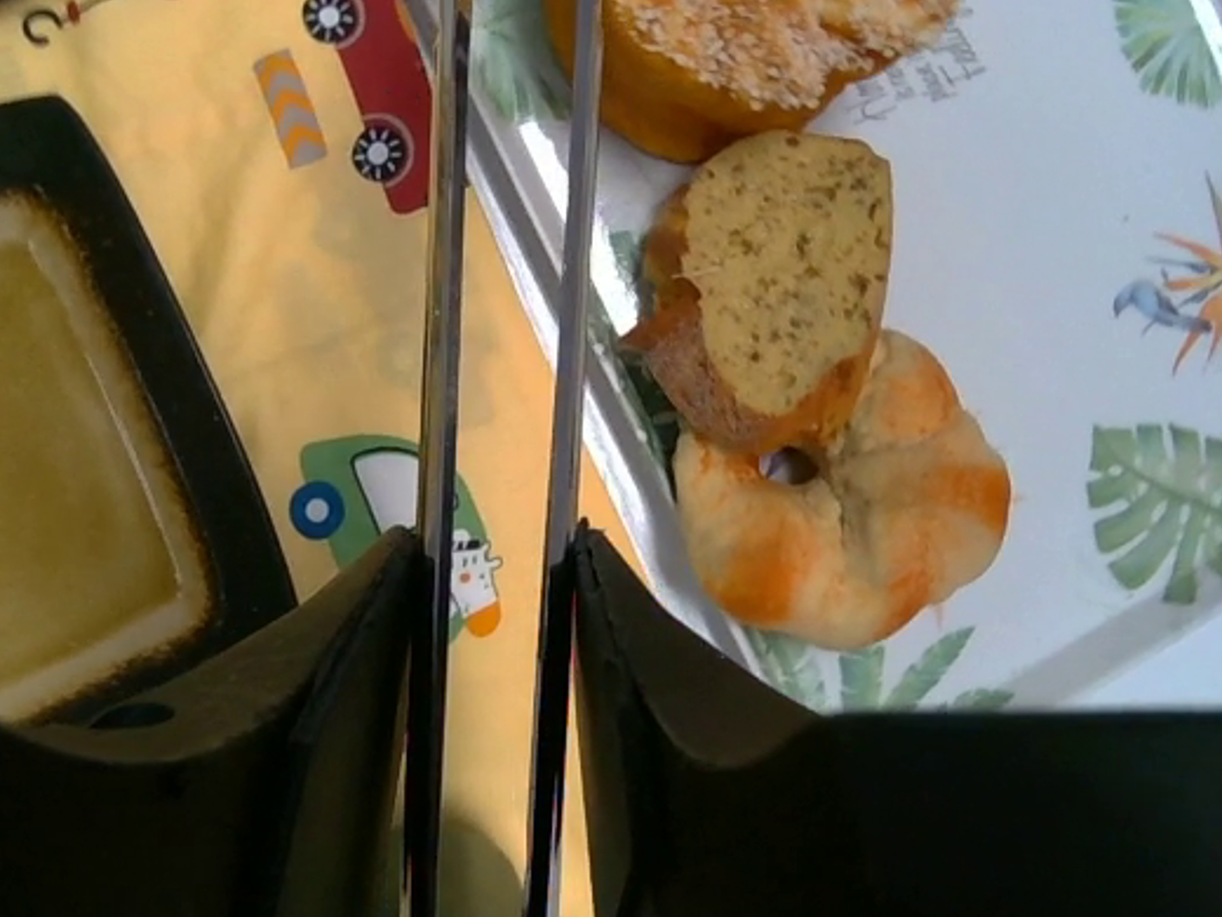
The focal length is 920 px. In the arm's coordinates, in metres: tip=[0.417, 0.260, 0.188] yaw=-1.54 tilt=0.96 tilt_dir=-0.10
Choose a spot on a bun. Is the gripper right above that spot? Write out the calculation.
Bun: at (833, 560)
Going straight down, the gripper lands at: (428, 526)
Offset right in the picture ~ 0.122 m
Offset up in the picture ~ -0.010 m
Picture right, in the arm's axes = (cos(yaw), sin(yaw)) = (cos(-1.54), sin(-1.54)) = (0.031, -1.000)
Picture up, in the arm's axes = (-sin(yaw), cos(yaw)) = (1.000, 0.031)
Move = offset right * picture right + offset up * picture up = 0.122 * (0.031, -1.000) + (-0.010) * (1.000, 0.031) = (-0.006, -0.122) m
Goal = tip + move = (0.417, 0.260) + (-0.006, -0.122) = (0.411, 0.138) m
Length of the move = sqrt((-0.006)**2 + (-0.122)**2) = 0.122 m
Lined up (within 0.02 m)? 0.122 >= 0.02, so no
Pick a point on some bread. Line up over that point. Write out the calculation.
Bread: at (764, 257)
Going straight down, the gripper lands at: (428, 526)
Offset right in the picture ~ 0.101 m
Offset up in the picture ~ 0.085 m
Picture right, in the arm's axes = (cos(yaw), sin(yaw)) = (cos(-1.54), sin(-1.54)) = (0.031, -1.000)
Picture up, in the arm's axes = (-sin(yaw), cos(yaw)) = (1.000, 0.031)
Move = offset right * picture right + offset up * picture up = 0.101 * (0.031, -1.000) + 0.085 * (1.000, 0.031) = (0.088, -0.098) m
Goal = tip + move = (0.417, 0.260) + (0.088, -0.098) = (0.505, 0.162) m
Length of the move = sqrt(0.088**2 + (-0.098)**2) = 0.132 m
Lined up already (within 0.02 m)? 0.132 >= 0.02, so no
